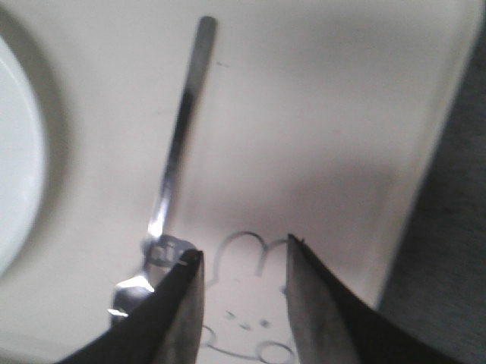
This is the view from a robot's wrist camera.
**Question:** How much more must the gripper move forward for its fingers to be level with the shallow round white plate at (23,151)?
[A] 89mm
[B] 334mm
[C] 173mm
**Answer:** [A]

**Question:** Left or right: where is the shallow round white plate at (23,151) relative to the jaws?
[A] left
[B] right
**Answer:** [A]

